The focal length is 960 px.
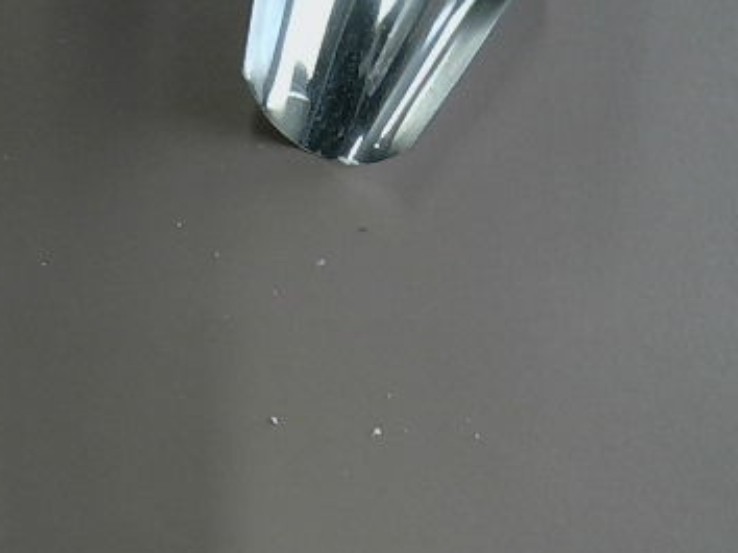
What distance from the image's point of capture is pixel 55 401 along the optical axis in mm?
370

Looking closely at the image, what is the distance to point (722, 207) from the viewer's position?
37.5cm

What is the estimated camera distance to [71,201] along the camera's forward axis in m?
0.374

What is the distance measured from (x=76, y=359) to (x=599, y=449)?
205 millimetres

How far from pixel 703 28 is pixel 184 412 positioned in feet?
0.814

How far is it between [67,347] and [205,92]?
112mm

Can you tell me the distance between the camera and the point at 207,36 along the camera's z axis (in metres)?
0.377

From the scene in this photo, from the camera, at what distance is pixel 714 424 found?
1.219 ft

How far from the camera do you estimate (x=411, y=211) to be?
374 millimetres

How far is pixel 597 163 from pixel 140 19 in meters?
0.185

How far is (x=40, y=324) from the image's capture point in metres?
0.371

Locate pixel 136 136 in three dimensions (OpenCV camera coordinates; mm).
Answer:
(-90, -54, 375)

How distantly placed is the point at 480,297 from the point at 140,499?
15.3 cm

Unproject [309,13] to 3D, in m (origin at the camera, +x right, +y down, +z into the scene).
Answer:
(-0.022, -0.094, 0.352)

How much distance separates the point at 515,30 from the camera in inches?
14.87

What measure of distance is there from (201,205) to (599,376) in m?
0.167

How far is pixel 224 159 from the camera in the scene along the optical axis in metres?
0.375

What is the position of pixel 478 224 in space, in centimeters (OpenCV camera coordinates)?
(4.2, -2.0, 37.4)
